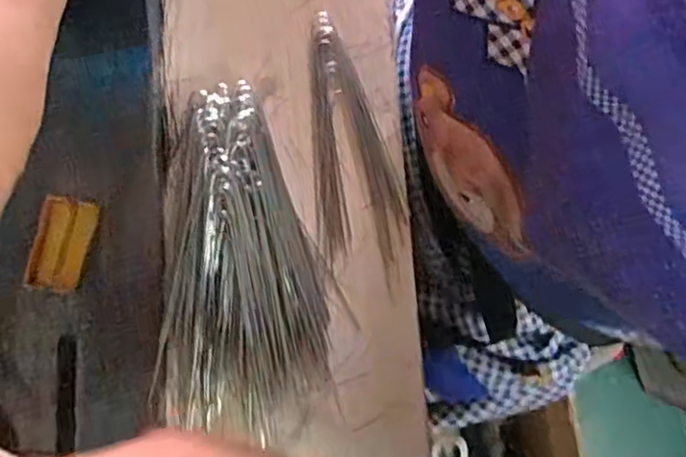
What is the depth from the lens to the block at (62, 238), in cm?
35.1
